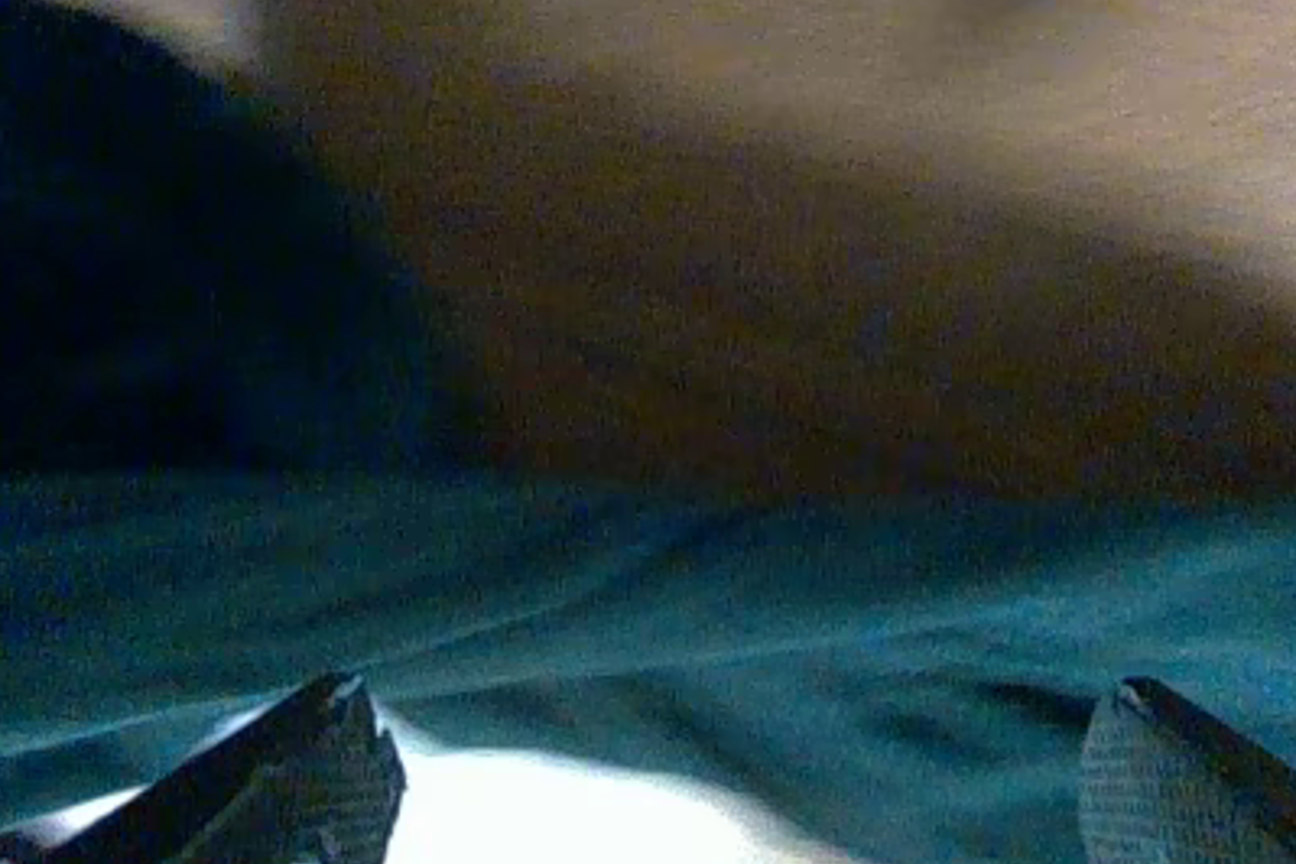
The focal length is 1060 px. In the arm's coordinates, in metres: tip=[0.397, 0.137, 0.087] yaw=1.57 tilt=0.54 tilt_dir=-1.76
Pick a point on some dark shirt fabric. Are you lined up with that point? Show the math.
Dark shirt fabric: at (11, 290)
Spot straight below the gripper: (1038, 445)
Error right in the picture ≈ -0.203 m
Error up in the picture ≈ 0.013 m
Picture right, in the arm's axes = (cos(yaw), sin(yaw)) = (cos(1.57), sin(1.57)) = (0.001, 1.000)
Picture up, in the arm's axes = (-sin(yaw), cos(yaw)) = (-1.000, 0.001)
Move = error right × picture right + error up × picture up = -0.203 × (0.001, 1.000) + 0.013 × (-1.000, 0.001) = (-0.013, -0.203) m
New position = tip + move = (0.397, 0.137) + (-0.013, -0.203) = (0.384, -0.066) m
Distance to move = √((-0.013)² + (-0.203)²) = 0.203 m
Lined up (within 0.02 m)? 0.203 ≥ 0.02, so no
